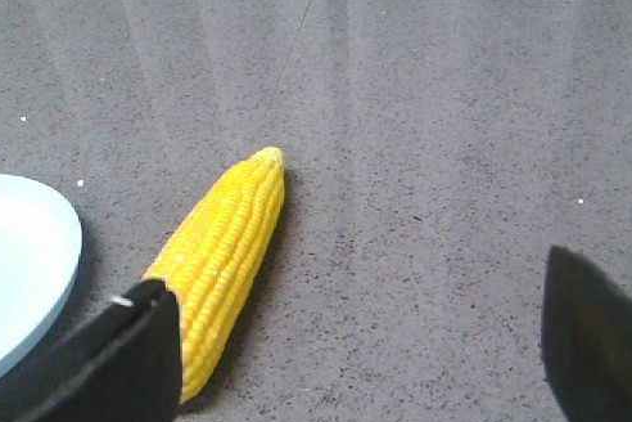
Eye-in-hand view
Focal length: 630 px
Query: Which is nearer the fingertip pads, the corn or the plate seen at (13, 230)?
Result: corn
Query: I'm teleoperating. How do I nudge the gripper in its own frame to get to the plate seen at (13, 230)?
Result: left: 0.213 m, down: 0.115 m and forward: 0.249 m
